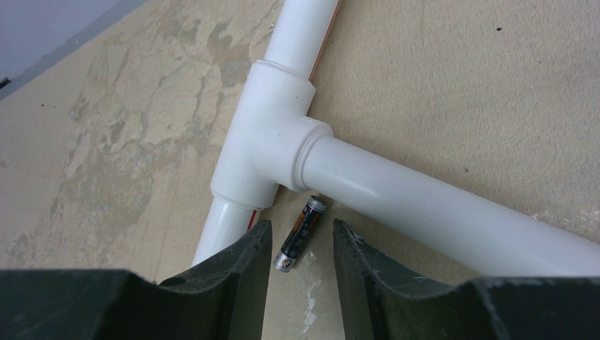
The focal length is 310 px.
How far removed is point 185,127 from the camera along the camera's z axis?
210 mm

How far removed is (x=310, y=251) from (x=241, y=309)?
83 millimetres

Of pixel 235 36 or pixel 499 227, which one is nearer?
pixel 499 227

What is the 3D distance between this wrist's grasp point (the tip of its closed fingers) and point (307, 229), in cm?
0.6

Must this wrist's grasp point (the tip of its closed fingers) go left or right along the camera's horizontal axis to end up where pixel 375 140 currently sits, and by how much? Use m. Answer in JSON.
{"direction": "right", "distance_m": 0.035}

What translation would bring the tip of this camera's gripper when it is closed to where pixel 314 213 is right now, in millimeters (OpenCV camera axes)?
(6, -7, 3)

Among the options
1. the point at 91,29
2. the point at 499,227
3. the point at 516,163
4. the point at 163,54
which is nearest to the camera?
the point at 499,227

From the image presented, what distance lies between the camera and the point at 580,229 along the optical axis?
0.11 m

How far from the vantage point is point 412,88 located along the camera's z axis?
141 mm

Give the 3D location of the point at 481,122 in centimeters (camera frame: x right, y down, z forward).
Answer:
(7.3, -2.1, 12.7)

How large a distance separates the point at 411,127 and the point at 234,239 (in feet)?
0.33

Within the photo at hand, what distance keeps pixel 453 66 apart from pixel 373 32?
0.140 ft

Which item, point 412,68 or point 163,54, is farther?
point 163,54

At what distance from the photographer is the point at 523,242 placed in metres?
0.10

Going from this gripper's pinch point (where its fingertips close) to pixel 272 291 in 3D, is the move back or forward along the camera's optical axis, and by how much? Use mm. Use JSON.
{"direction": "forward", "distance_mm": 20}

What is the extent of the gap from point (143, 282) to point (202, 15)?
0.714ft

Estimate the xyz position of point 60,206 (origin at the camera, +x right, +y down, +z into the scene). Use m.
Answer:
(-0.229, 0.030, 0.283)

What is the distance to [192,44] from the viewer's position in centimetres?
21.3

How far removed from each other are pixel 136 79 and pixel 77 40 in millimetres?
109

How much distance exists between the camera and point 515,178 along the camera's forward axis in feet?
0.39

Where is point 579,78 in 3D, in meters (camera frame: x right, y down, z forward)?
(0.102, -0.036, 0.113)

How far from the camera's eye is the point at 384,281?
0.07m

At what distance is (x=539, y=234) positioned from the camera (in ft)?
0.31

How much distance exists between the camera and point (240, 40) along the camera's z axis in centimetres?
19.2

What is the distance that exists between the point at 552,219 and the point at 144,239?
238 mm

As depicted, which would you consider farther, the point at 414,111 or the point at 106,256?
the point at 106,256

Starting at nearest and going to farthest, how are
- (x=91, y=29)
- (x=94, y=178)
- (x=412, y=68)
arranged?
(x=412, y=68) < (x=94, y=178) < (x=91, y=29)
